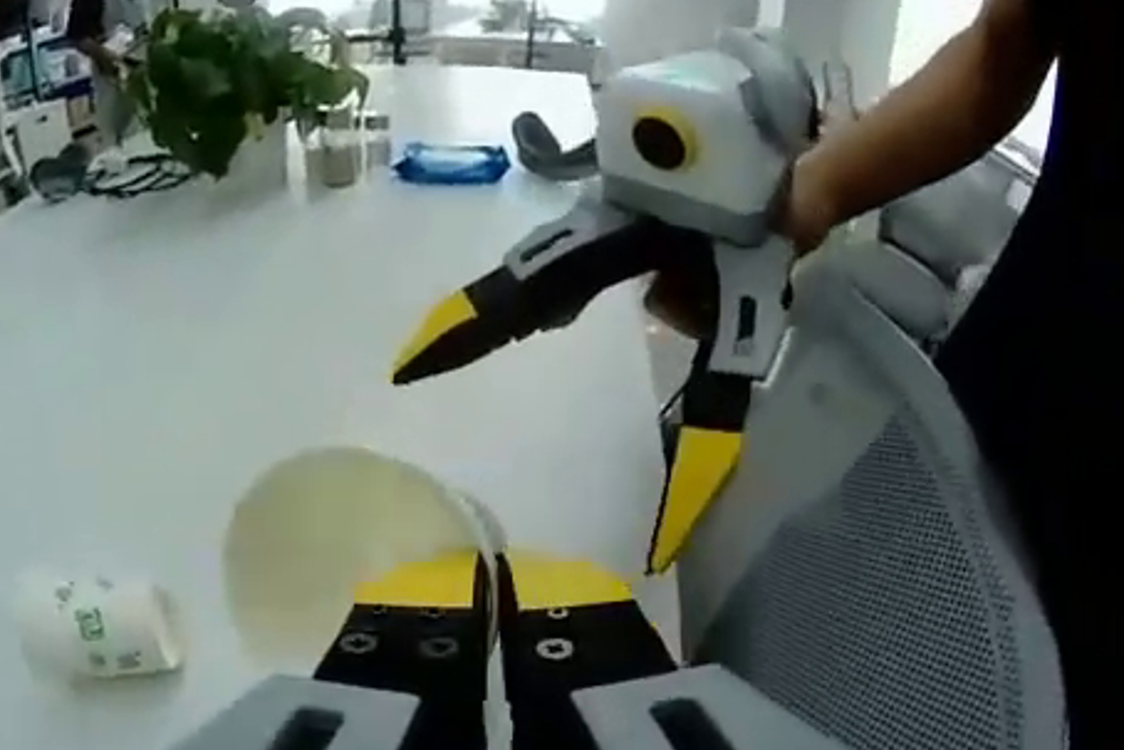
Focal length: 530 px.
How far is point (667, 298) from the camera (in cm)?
25.2
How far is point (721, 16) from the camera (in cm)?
443.6
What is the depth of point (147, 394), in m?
0.391
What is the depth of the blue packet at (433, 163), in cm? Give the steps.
True span ≈ 18.0 cm
Endpoints: (394, 163), (508, 163)
Span in pixels = 508 - 394 = 114 px
Depth = focal length · true span / span in pixels = 530 · 18.0 / 114 = 83.7 cm
